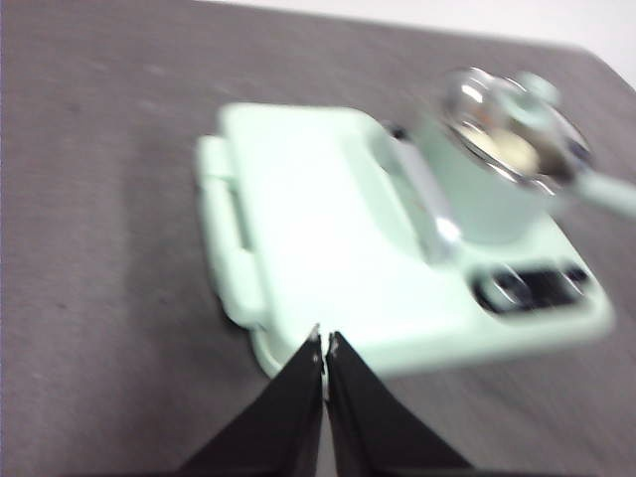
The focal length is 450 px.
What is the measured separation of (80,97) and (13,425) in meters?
0.351

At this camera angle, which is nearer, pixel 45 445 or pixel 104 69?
pixel 45 445

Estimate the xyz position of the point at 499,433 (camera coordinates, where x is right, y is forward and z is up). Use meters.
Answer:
(0.147, 0.384, -0.165)

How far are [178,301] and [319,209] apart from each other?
0.467ft

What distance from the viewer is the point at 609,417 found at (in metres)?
0.424

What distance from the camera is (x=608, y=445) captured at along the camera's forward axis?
0.404 meters

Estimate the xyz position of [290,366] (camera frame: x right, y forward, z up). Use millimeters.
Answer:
(-8, 100, -28)

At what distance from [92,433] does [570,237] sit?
1.849 feet

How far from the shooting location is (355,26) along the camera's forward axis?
2.596 ft

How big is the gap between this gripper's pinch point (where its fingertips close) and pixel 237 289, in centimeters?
20.0

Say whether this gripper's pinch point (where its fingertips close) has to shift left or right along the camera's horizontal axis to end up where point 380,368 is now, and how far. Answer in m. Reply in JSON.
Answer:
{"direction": "right", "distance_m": 0.041}

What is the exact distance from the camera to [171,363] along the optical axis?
347mm

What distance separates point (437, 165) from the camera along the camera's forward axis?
1.361ft

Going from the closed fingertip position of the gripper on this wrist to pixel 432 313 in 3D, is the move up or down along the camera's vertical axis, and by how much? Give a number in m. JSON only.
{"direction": "down", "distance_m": 0.026}

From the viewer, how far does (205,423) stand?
32.7cm

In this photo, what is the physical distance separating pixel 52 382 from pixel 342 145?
301 millimetres

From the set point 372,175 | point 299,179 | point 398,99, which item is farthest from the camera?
point 398,99

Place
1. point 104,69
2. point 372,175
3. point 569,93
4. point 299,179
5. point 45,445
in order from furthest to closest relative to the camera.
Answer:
point 569,93 > point 104,69 > point 372,175 > point 299,179 > point 45,445

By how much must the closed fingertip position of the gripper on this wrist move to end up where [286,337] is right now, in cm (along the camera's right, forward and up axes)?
(-2.6, 17.3, -3.5)

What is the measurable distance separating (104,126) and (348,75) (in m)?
0.360

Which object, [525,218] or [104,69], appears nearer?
[525,218]

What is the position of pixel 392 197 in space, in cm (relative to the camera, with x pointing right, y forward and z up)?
(5.9, 39.7, 3.7)

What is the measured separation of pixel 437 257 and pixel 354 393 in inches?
11.00

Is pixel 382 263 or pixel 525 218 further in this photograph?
pixel 525 218

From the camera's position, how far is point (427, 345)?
34.2 centimetres

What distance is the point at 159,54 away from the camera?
1.930 ft

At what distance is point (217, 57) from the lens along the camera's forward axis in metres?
0.619
